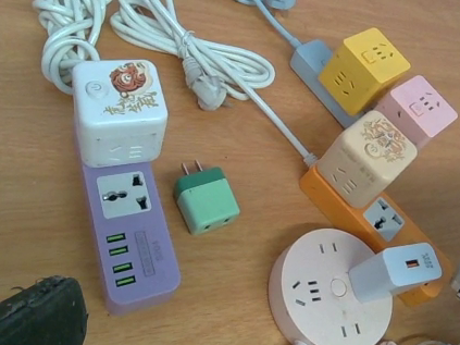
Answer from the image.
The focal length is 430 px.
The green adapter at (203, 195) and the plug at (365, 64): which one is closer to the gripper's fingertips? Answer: green adapter
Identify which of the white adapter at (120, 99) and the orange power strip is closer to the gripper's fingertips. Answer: white adapter
